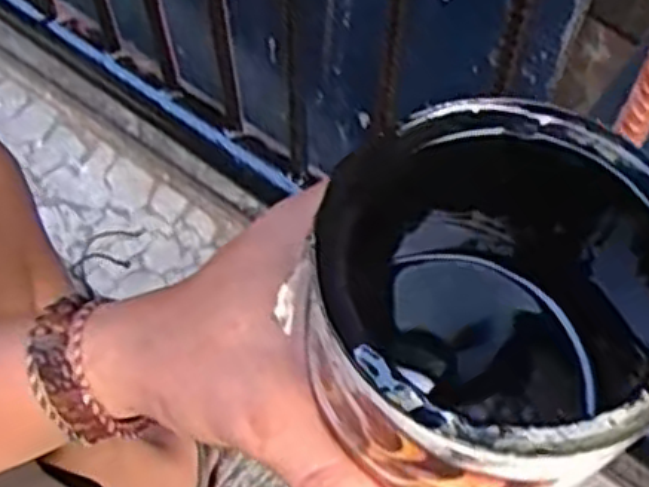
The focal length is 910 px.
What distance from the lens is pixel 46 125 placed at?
85.9 centimetres

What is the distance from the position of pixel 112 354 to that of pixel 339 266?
0.100 m

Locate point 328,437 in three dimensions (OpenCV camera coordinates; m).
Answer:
(0.001, 0.055, 0.256)

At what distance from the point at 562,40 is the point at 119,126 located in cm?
50.2

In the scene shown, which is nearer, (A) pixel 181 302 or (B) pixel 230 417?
(B) pixel 230 417

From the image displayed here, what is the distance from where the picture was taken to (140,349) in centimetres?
28.9

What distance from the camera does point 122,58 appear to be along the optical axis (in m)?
0.700

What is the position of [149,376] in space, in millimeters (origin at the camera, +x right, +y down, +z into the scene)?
(-56, 42, 285)

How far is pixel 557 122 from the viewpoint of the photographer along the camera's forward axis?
0.253m

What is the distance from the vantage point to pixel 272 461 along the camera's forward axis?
0.259 meters

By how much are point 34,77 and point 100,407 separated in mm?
661

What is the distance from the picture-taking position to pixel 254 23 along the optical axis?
2.102 ft

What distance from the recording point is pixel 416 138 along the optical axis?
0.247 metres

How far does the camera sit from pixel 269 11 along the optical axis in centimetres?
62.0

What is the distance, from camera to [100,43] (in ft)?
2.422

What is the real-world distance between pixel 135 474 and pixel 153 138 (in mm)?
336

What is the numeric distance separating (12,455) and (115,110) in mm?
562

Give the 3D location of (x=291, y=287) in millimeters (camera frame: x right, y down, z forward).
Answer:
(-9, 12, 238)

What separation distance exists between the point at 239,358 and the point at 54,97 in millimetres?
662
